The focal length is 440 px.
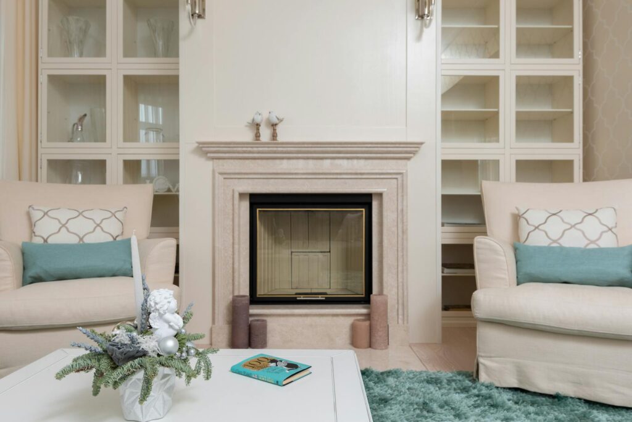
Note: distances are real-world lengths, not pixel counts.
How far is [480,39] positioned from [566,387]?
7.93ft

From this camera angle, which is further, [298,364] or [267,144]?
[267,144]

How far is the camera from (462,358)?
7.90 feet

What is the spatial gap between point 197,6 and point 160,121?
971mm

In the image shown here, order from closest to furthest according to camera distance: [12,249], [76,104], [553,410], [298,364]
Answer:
[298,364] → [553,410] → [12,249] → [76,104]

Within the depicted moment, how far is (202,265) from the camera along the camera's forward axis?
2719 millimetres

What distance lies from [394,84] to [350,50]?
0.35 m

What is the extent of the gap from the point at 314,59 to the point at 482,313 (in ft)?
5.84

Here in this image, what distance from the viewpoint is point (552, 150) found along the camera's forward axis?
121 inches

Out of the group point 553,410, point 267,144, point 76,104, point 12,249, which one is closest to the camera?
point 553,410

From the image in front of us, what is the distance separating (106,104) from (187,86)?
2.63ft

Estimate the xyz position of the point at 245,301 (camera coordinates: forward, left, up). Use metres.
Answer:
(2.57, 0.41, -0.53)

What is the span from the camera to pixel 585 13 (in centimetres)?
324

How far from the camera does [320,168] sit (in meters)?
2.72

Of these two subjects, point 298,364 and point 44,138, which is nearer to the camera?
point 298,364

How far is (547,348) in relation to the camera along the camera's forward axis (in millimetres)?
1816

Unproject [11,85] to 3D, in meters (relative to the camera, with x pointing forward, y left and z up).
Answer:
(2.86, 1.97, 0.81)

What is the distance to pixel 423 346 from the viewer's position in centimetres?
265

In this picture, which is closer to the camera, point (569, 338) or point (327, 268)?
point (569, 338)

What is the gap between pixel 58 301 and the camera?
74.2 inches

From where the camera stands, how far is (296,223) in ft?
9.33

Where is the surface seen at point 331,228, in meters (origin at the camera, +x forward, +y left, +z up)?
(2.85, -0.10, -0.12)

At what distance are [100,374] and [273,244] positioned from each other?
1.94m
